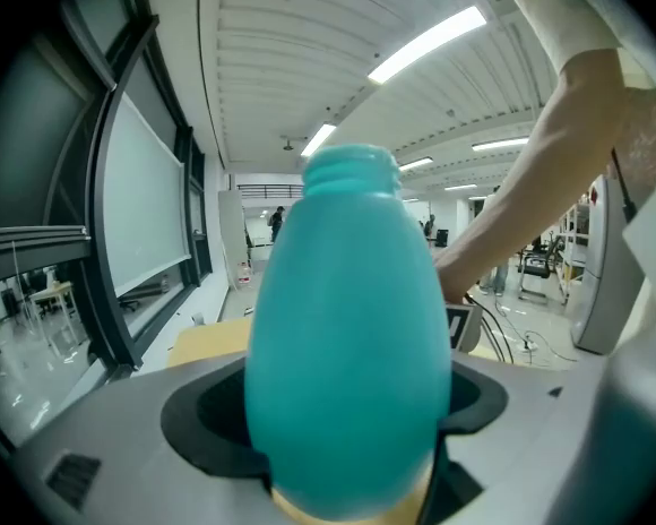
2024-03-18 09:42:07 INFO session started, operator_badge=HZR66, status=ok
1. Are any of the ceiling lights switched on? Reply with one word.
Yes
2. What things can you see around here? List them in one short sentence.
I can see a teal bottle, a person's bare arm, windows, ceiling lights, cables and some office furniture.
3. Distance from camera to point (266,168) minus distance to the bottle @ (348,318): what is it?
4.02 m.
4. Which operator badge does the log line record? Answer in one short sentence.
The operator badge in the log is HZR66.
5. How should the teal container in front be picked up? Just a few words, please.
Grip its sides gently, keeping it upright.
